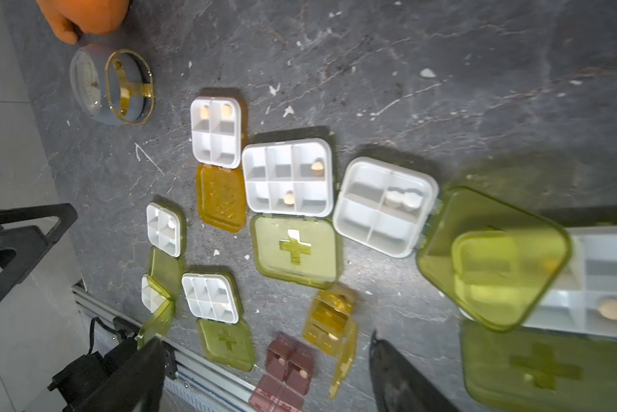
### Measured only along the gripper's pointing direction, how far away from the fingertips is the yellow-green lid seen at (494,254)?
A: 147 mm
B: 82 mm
B

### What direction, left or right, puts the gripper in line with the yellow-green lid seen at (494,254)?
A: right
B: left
A

